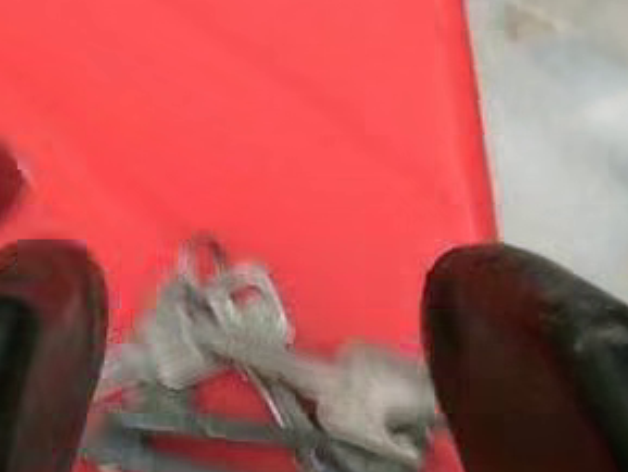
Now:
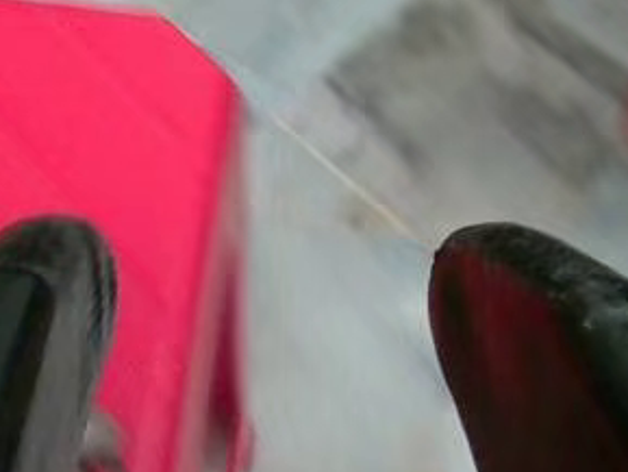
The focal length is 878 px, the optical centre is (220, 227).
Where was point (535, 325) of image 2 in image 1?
on the gripper
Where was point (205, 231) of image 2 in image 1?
[459, 92]
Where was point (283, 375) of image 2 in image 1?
hidden
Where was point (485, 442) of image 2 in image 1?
on the gripper
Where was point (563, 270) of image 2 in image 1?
on the gripper
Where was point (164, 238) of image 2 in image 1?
[412, 112]
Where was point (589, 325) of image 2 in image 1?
on the gripper
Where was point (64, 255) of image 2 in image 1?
on the gripper
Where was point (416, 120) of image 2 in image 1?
out of view
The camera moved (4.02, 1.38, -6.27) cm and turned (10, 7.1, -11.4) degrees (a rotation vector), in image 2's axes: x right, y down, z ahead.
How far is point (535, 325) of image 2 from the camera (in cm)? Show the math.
Match in image 1: it moves with the camera, so can't triangulate
Depth by eye ≈ 7.5 cm
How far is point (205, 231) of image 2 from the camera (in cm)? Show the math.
Match in image 1: (459, 92)
Lens distortion: small
Without the rotation = (459, 92) rotated by (-10, -7.1, 11.4) degrees = (351, 284)
Parallax in x = 351 − 205 = 146 px
Pixels from centre = 351 − 220 = 131 px
Depth = (focal length × move right − pixels from centre × move ahead) ÷ parallax = (878 × 4.02 − 131 × (-6.27)) ÷ 146 = (3529.56 − (-821.37)) ÷ 146 = 4350.93 ÷ 146 = 29.8 cm
